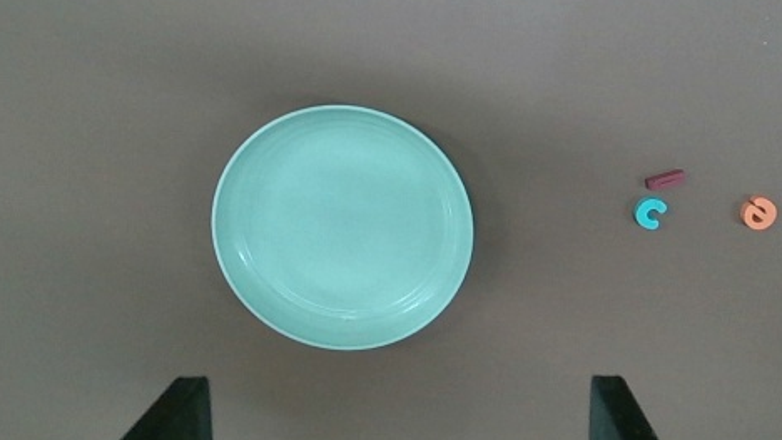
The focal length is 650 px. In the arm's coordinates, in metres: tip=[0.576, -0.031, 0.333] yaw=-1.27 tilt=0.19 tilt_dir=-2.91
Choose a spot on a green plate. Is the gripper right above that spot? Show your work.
Green plate: at (343, 226)
Spot straight below the gripper: (434, 105)
Error right in the image: about -0.073 m
Error up in the image: about -0.094 m
Image right, in the arm's axes = (cos(yaw), sin(yaw)) = (cos(-1.27), sin(-1.27)) = (0.296, -0.955)
Image up, in the arm's axes = (-sin(yaw), cos(yaw)) = (0.955, 0.296)
Move = error right * image right + error up * image up = -0.073 * (0.296, -0.955) + (-0.094) * (0.955, 0.296) = (-0.111, 0.042) m
Goal = tip + move = (0.576, -0.031) + (-0.111, 0.042) = (0.465, 0.011) m
Length of the move = sqrt((-0.111)^2 + 0.042^2) = 0.119 m
Lined up (within 0.02 m)? 0.119 >= 0.02, so no
